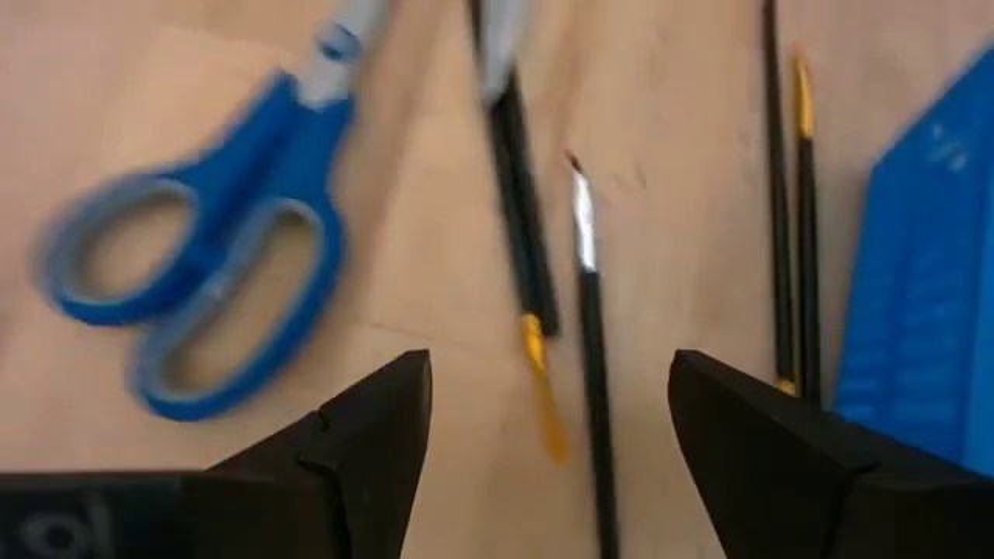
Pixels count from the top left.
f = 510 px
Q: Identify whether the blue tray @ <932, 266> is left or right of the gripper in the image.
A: Should be right.
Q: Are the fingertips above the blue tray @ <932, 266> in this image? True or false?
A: False.
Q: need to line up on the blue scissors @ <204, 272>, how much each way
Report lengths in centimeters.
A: The move is 8.9 centimeters left and 1.1 centimeters up.
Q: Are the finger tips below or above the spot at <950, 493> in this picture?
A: The finger tips appear above the spot at <950, 493> in the picture.
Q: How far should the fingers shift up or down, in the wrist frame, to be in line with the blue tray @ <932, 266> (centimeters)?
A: Go 2.1 centimeters up.
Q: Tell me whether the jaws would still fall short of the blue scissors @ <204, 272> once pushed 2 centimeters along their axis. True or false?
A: true
